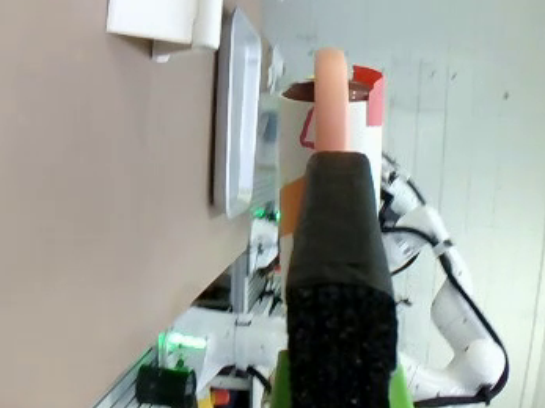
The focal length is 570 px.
Q1. Does the black rough-faced scrubber seen at x=336, y=281 fall at a range of less than 4 centimeters from the camera?
A1. no

Q2. Relative to the camera, is the point at x=252, y=357 nearer than the point at x=305, y=33?
A2. yes

Q3. Need the farther of the point at x=536, y=160 and the point at x=212, y=33 from the camera.
A3. the point at x=536, y=160

Q4. Distance of the point at x=475, y=19 from the lens, in cm?
A4. 380 centimeters

Q5. Is the point at x=431, y=244 more remote from the camera than the point at x=363, y=13?
A5. no

